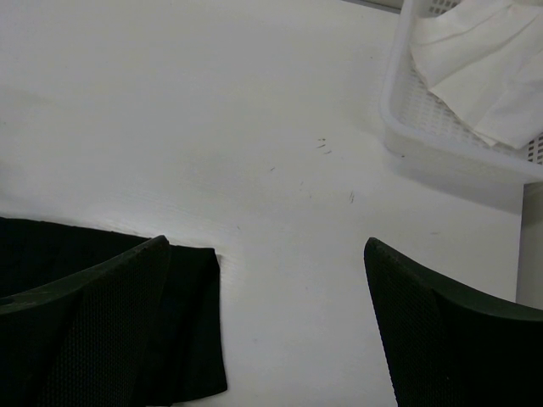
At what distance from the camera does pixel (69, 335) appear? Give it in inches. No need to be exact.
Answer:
3in
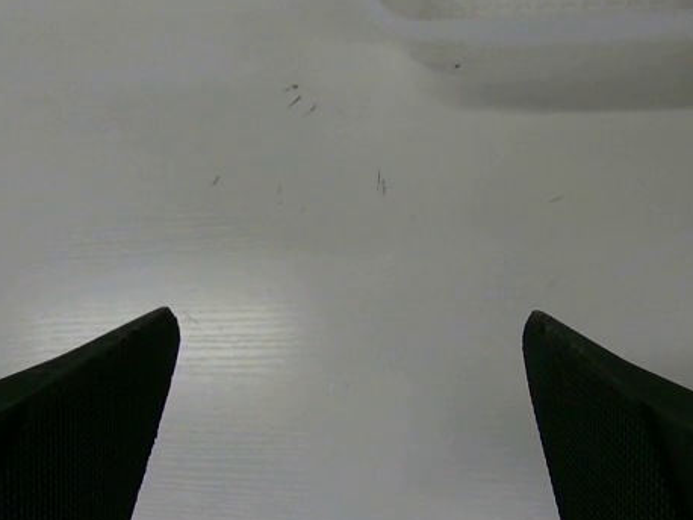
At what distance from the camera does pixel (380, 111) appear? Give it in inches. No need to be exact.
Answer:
17in
